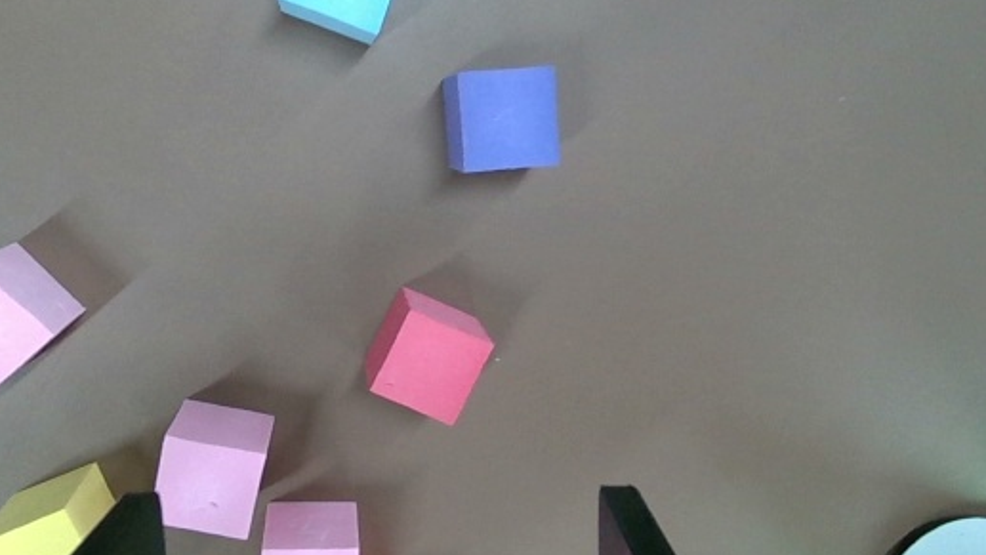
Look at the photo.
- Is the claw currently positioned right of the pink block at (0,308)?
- yes
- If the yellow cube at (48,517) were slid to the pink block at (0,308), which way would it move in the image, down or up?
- up
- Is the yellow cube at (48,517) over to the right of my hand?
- no
